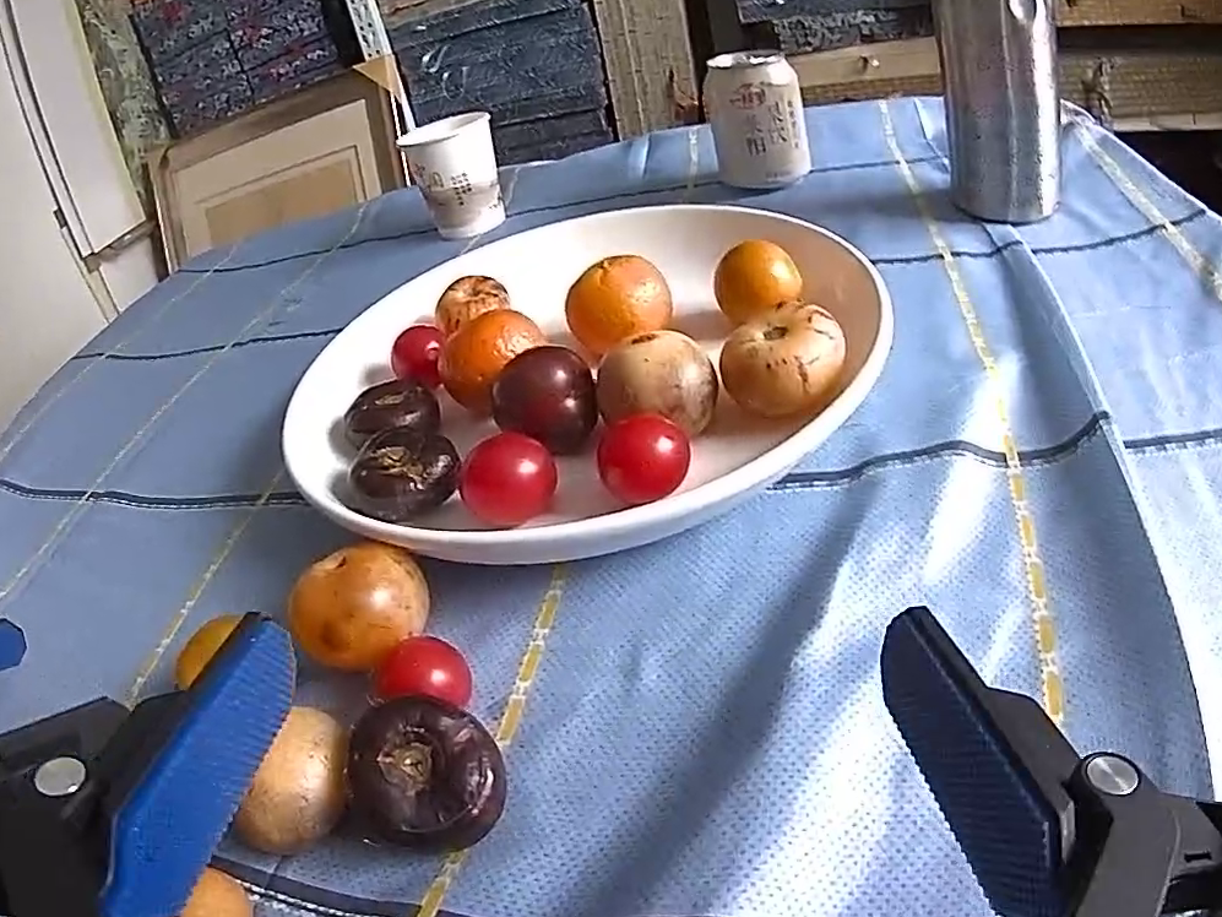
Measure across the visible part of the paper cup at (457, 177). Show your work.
Real size ~ 6.0 cm
Endpoints: (421, 191), (496, 163)
Size in pixels = sqrt((496 - 421)**2 + (191 - 163)**2) = 80 px
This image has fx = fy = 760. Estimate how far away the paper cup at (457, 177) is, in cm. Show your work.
Depth = focal length * real size / size in pixels = 760 * 6.0 / 80 = 57.0 cm
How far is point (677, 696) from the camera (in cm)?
20.0
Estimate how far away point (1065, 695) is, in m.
0.158
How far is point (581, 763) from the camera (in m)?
0.188
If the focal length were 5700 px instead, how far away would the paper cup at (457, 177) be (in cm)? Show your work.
Depth = focal length * real size / size in pixels = 5700 * 6.0 / 80 = 427.5 cm
